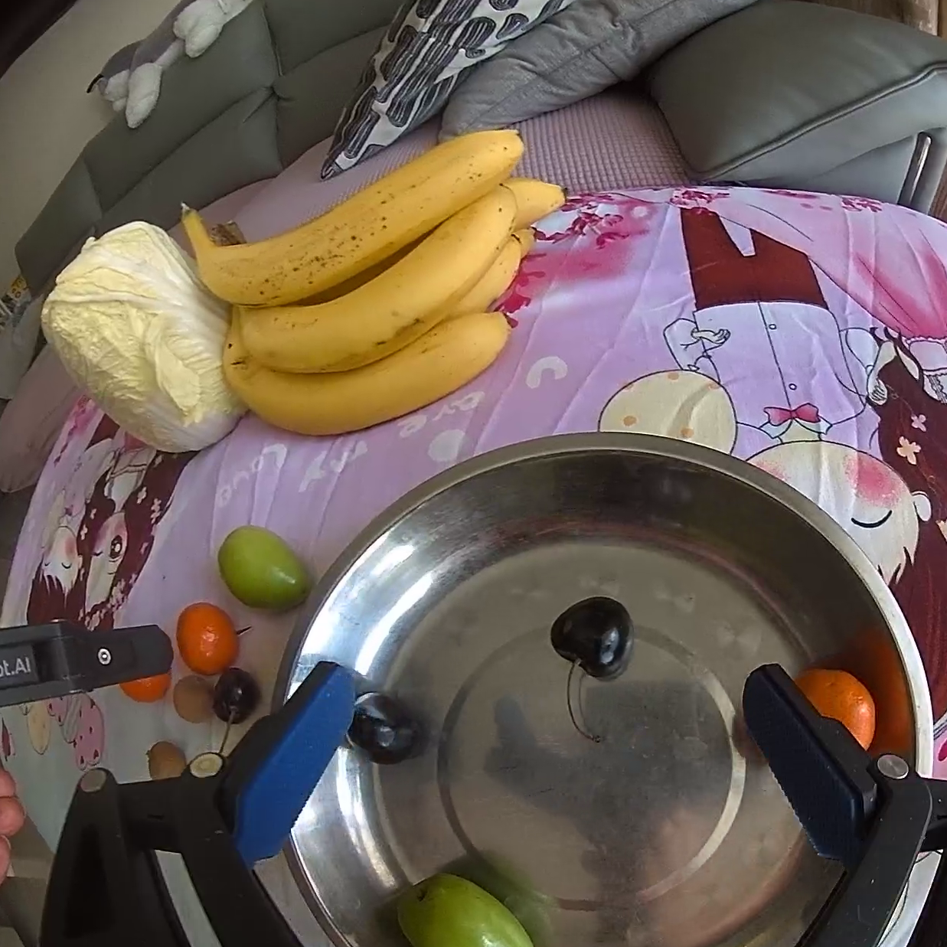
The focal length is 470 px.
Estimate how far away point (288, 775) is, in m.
0.070
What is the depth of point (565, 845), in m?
0.144
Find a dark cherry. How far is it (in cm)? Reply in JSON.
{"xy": [593, 635], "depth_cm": 15.3}
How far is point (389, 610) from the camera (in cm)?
18.0
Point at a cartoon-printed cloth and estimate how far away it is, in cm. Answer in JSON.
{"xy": [844, 345], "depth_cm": 19.7}
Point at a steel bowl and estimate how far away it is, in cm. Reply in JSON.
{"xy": [635, 832], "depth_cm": 14.1}
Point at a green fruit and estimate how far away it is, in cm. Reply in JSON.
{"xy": [261, 569], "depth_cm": 18.6}
